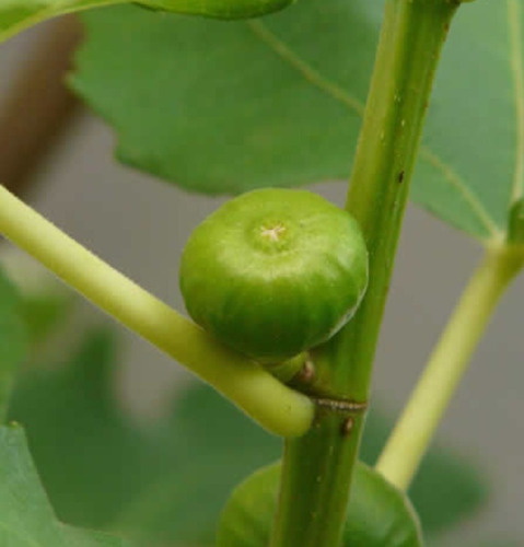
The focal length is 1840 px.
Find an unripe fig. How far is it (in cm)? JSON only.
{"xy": [275, 271], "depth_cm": 21.4}
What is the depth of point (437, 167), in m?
0.318
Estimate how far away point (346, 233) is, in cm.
21.7
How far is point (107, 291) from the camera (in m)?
0.222
